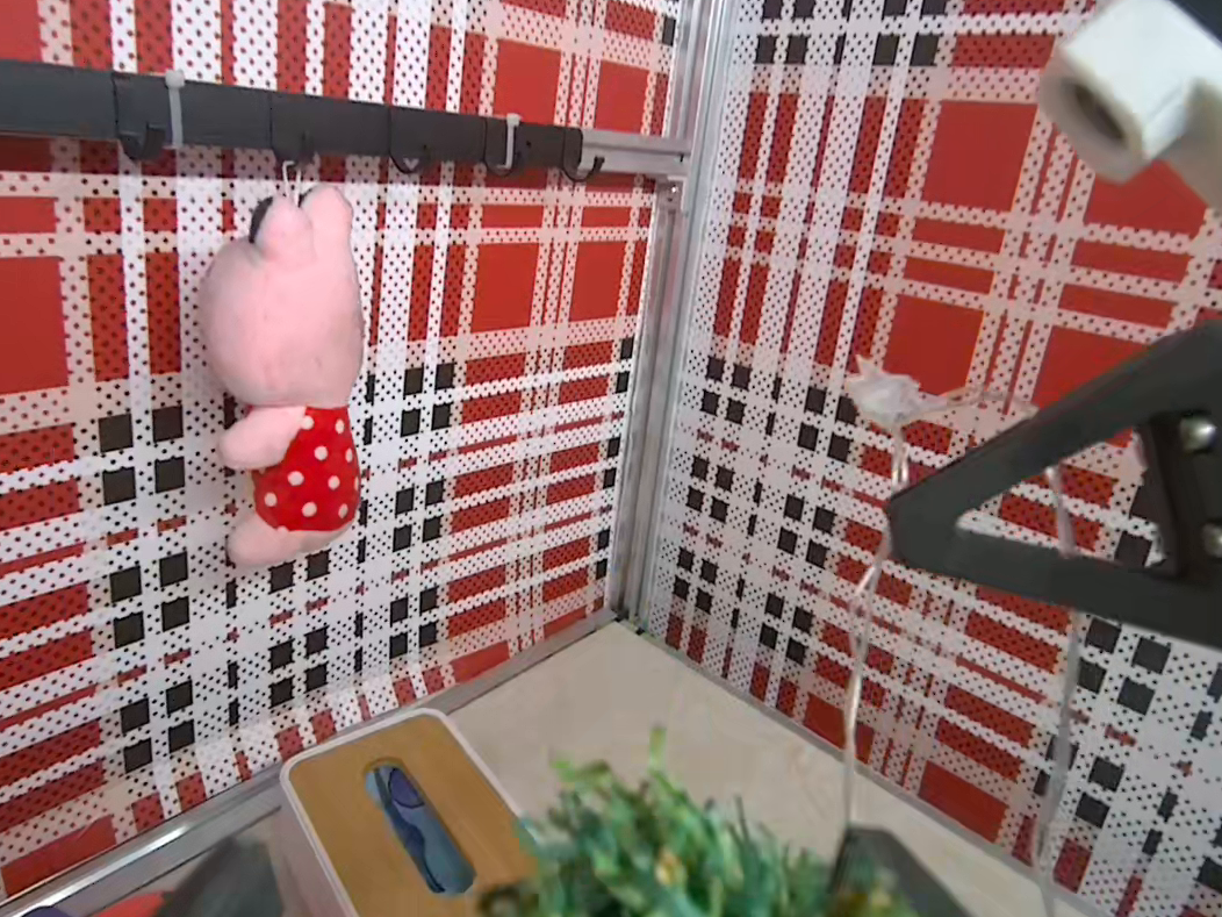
- Would you mind estimating how wide the pink plush toy @ [278, 300] is (inches)?
= 3.0
- Actual length of the pink plush toy @ [278, 300], please. [inches]
= 7.4
- So how far away from us is the tissue box @ [387, 905] in this picture (inches)?
= 17.6
- Distance from the pink plush toy @ [278, 300] to the tissue box @ [387, 905] (inches)?
= 12.8
